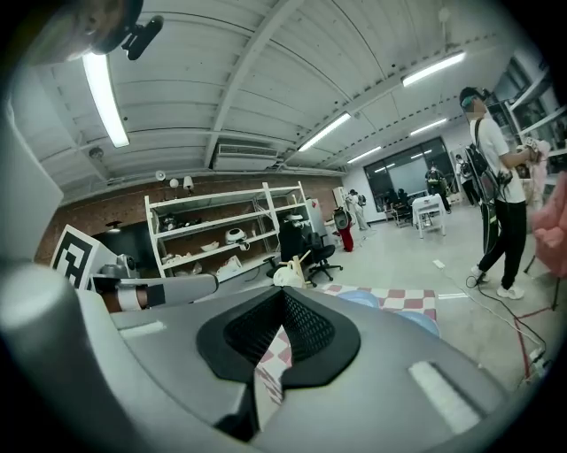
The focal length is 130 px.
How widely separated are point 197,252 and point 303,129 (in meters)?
3.22

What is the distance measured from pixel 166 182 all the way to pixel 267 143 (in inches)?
87.22

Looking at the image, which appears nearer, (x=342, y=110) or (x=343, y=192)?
(x=342, y=110)

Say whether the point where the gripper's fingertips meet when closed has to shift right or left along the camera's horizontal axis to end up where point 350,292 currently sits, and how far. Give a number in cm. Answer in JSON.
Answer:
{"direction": "right", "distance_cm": 36.0}

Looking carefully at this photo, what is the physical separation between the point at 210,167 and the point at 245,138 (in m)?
0.98

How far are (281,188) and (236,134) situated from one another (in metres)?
1.36

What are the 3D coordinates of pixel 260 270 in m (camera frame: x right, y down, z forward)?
(-0.525, 1.052, 2.811)

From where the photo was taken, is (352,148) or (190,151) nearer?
(190,151)

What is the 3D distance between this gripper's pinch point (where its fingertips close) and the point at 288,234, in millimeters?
2195

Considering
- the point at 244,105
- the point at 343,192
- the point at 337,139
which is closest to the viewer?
the point at 244,105

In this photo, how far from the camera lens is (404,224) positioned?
3303mm

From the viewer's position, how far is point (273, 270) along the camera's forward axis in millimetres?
2060

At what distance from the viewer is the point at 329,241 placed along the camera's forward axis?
11.931 feet

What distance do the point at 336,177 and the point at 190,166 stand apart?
18.414 ft

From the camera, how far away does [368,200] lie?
5.05 meters

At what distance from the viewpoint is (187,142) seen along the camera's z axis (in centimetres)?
179.7

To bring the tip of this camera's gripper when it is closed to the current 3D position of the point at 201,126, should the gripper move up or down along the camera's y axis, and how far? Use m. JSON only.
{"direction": "up", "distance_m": 1.540}

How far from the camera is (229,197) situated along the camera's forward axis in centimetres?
229.5

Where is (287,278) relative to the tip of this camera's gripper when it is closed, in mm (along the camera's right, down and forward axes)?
(21, 162, 383)

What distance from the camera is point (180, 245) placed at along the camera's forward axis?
201.3cm

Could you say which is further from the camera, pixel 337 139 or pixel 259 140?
pixel 337 139

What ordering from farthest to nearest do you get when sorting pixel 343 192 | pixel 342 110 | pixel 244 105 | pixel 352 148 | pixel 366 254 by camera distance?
pixel 343 192, pixel 352 148, pixel 366 254, pixel 342 110, pixel 244 105

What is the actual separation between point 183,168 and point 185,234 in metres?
1.52

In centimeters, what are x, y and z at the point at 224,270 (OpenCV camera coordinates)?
(-95.1, 76.8, 197.0)

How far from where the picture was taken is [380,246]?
2.65 m

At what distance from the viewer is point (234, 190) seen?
2.83 m

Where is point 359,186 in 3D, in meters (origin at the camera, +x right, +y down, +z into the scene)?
(3.266, -1.575, 5.250)
